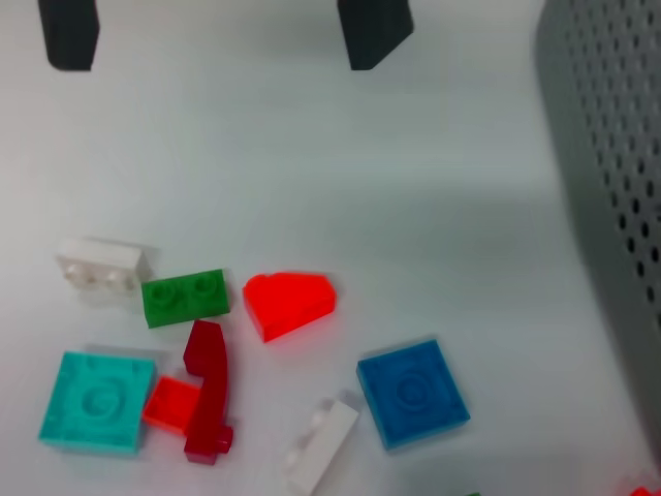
estimated width of the green block at (x=191, y=297): 17 millimetres
length (the green block at (x=191, y=297)): 30 millimetres
depth of the green block at (x=191, y=297): 236 millimetres
